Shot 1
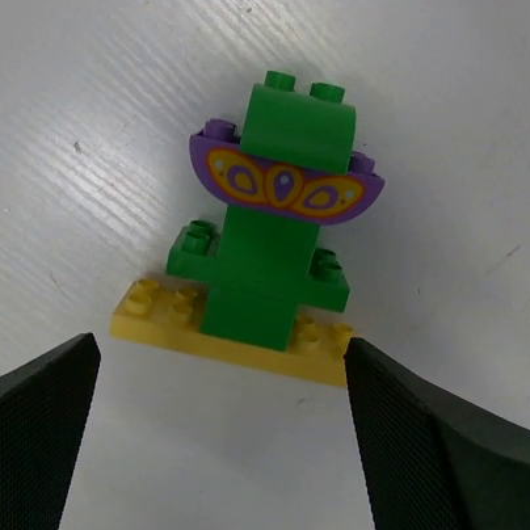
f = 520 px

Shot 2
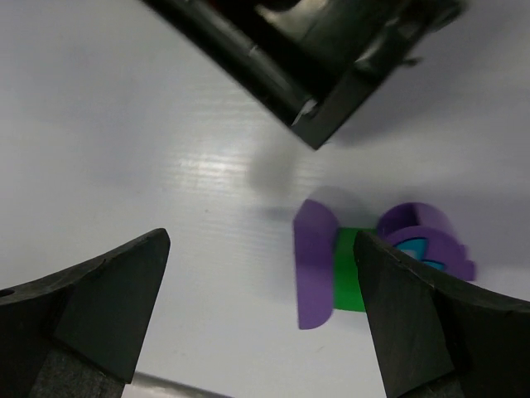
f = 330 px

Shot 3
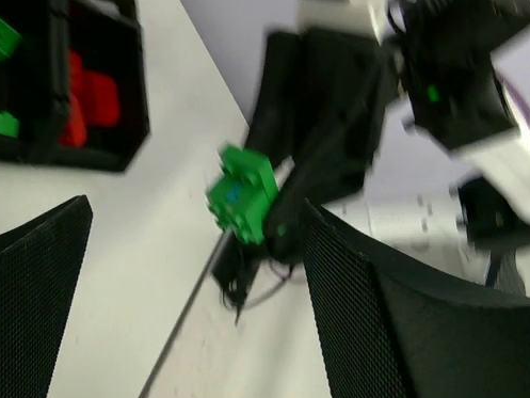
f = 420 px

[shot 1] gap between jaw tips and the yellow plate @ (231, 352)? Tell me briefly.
That's about 3.7 centimetres.
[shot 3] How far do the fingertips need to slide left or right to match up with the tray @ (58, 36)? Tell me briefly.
I'd say 14.6 centimetres left.
